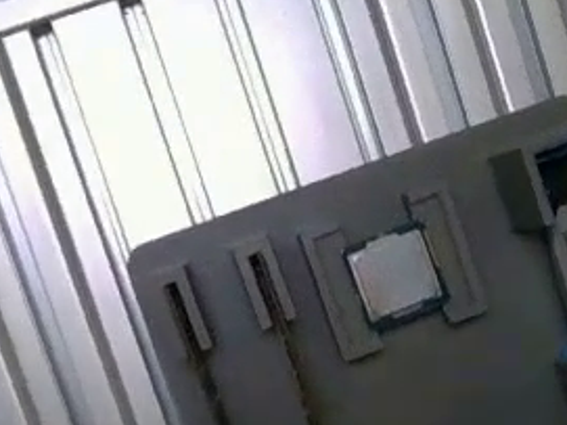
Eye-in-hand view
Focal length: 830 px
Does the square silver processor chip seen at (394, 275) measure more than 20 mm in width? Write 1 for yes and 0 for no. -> 1
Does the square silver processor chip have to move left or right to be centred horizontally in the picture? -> Left.
